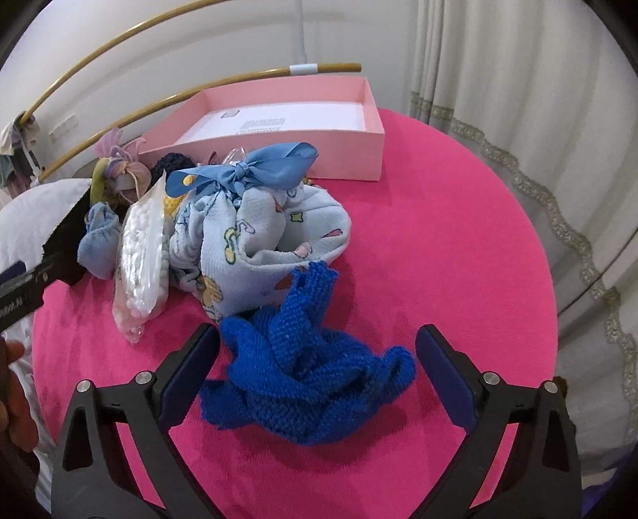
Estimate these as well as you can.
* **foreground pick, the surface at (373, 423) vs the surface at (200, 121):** the surface at (373, 423)
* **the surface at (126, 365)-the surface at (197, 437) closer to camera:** the surface at (197, 437)
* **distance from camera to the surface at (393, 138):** 262 millimetres
